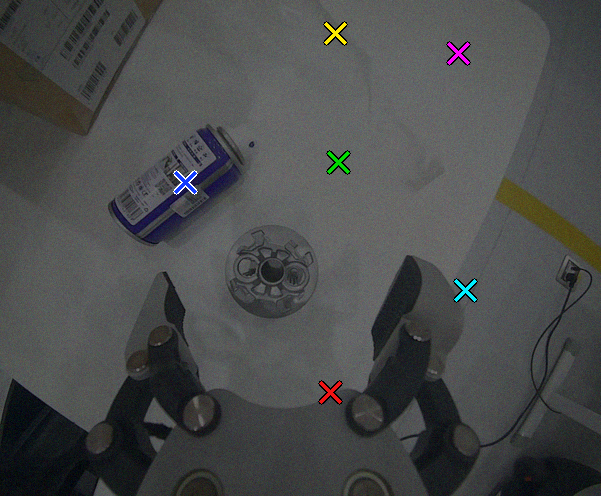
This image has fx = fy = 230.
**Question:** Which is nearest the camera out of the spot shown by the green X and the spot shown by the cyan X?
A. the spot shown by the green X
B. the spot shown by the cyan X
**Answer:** A.

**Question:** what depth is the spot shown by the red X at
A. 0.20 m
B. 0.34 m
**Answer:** A.

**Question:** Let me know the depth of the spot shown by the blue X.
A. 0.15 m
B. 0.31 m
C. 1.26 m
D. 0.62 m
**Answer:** A.

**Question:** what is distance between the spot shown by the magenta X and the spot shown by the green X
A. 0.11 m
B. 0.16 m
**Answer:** B.

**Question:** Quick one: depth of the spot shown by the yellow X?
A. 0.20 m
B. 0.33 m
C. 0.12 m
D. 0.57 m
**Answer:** A.

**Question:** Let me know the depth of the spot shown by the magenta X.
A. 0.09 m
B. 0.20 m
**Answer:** B.

